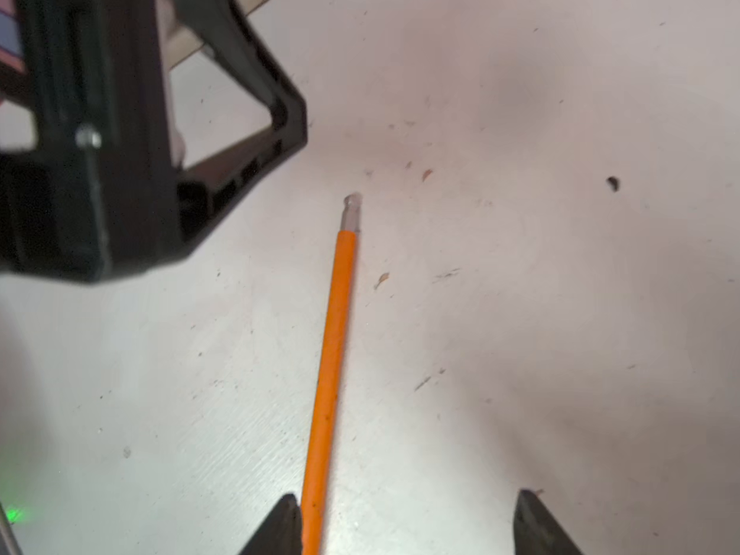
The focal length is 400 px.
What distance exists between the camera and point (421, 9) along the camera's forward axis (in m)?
0.27

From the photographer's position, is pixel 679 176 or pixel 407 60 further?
pixel 407 60

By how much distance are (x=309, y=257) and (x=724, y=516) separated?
225mm

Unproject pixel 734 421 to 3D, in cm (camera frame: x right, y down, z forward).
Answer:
(15.9, 5.9, 15.9)

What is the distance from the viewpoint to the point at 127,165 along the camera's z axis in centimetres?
6.8

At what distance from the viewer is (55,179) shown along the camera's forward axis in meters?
0.07

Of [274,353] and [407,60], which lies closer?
[274,353]

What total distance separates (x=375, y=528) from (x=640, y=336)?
151 millimetres

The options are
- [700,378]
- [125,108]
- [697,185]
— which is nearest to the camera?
[125,108]

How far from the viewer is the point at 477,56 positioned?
0.24 metres

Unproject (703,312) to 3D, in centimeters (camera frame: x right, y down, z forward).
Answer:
(15.7, 1.5, 17.4)

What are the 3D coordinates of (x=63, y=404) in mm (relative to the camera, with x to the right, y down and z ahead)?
(-178, 70, 246)

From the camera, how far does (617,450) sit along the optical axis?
0.17 metres

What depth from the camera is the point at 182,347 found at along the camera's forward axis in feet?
0.78

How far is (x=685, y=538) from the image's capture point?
15.3 centimetres

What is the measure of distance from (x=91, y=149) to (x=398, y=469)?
173mm

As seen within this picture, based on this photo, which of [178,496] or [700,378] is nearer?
[700,378]

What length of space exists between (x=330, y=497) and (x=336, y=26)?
276 millimetres

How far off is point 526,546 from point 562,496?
110 millimetres

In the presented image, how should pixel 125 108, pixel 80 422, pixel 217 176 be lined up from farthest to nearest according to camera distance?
pixel 80 422 → pixel 217 176 → pixel 125 108

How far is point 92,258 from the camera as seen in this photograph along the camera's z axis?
0.223ft

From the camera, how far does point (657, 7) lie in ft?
0.74
